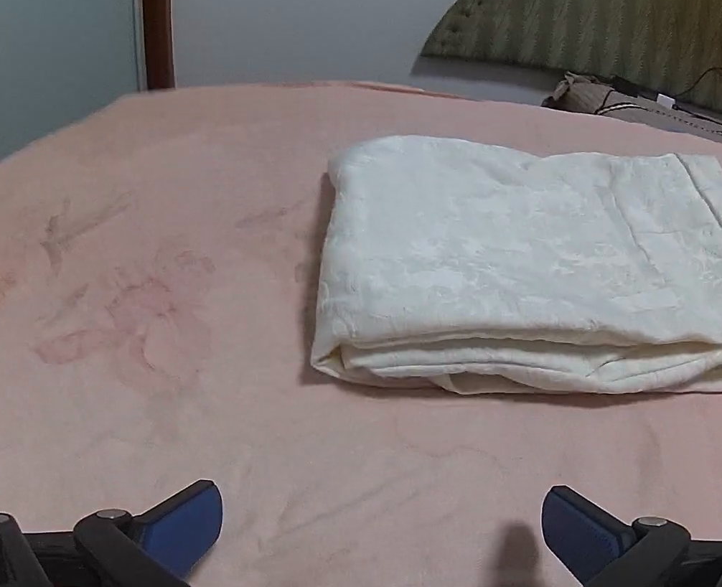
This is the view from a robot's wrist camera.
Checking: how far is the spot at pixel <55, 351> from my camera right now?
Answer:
211 millimeters
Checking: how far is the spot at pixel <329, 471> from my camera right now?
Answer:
170 millimeters
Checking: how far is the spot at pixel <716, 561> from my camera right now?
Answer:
72 millimeters
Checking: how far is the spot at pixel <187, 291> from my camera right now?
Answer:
253 millimeters
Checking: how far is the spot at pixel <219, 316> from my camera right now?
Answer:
237 millimeters
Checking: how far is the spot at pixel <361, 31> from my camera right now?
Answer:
1420 millimeters
